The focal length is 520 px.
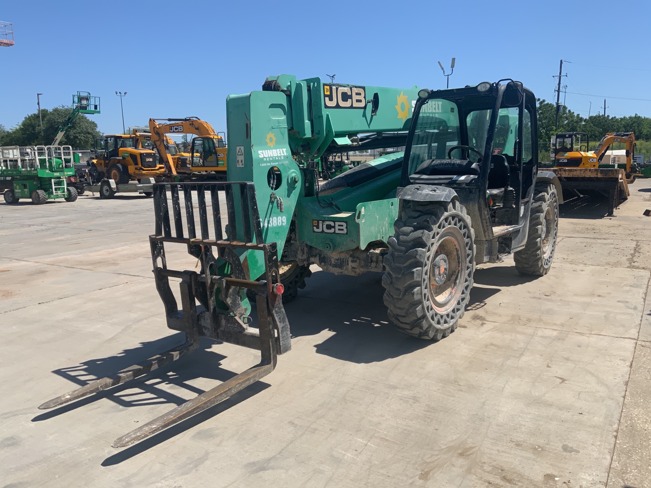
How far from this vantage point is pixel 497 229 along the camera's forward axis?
6469 mm

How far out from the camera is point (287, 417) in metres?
3.92

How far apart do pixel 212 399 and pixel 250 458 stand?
574 mm

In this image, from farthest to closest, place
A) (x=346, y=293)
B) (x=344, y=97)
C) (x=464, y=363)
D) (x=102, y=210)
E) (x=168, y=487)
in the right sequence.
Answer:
(x=102, y=210) > (x=346, y=293) > (x=344, y=97) > (x=464, y=363) > (x=168, y=487)

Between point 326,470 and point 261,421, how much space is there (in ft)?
2.61

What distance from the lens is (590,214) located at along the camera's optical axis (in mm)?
14852

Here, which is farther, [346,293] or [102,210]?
[102,210]

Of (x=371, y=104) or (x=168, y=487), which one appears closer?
(x=168, y=487)

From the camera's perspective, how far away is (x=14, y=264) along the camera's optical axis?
9961 mm

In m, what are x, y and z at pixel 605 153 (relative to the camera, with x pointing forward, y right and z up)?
(23.16, 12.45, 4.04)

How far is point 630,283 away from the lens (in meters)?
7.32

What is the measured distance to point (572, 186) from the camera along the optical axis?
1528cm

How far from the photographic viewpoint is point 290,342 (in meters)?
4.30

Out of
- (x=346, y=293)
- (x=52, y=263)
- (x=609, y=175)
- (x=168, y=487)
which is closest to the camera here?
(x=168, y=487)

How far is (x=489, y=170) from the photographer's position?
6562mm

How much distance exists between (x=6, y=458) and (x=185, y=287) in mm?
1781

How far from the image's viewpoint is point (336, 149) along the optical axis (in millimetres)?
6113

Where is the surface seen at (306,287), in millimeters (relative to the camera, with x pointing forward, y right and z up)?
(7660, -287, -637)

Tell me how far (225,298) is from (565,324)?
148 inches

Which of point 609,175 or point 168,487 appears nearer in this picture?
point 168,487

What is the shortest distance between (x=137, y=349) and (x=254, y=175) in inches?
87.0

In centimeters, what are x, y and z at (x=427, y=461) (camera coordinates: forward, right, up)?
(333, 65, -139)

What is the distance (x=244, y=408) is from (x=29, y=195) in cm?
2382
